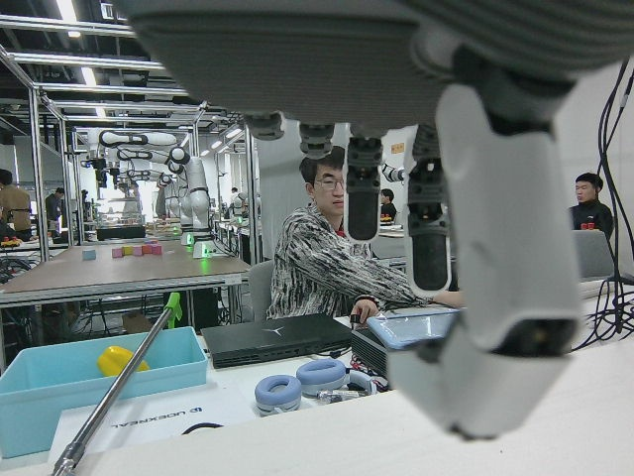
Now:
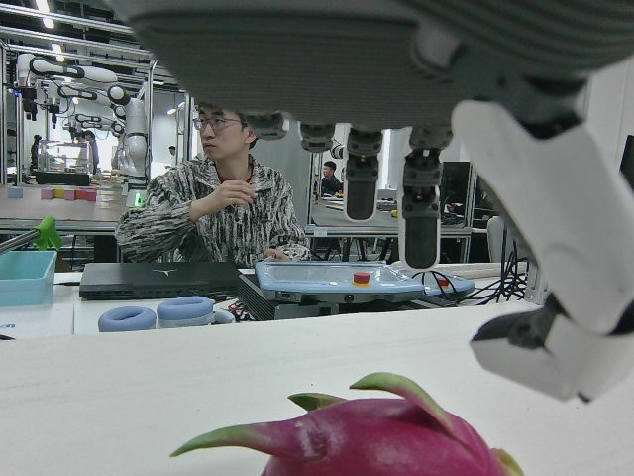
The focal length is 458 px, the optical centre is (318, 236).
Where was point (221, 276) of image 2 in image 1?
[327, 330]
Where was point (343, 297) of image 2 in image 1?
hidden
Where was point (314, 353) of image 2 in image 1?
hidden
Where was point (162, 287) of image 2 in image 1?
[282, 348]
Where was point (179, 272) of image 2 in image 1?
[288, 329]
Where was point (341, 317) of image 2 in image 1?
hidden
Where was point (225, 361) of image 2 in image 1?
[410, 433]
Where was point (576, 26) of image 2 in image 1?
on the gripper
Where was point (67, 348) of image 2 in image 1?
[272, 431]
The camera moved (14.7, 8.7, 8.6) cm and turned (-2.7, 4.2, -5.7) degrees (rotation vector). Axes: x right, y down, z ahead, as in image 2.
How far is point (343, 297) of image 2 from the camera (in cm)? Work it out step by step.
Same point in image 1: hidden, so can't triangulate
Estimated depth ≈ 78.6 cm
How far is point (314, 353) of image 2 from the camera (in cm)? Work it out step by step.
Same point in image 1: hidden, so can't triangulate
Estimated depth ≈ 52.3 cm
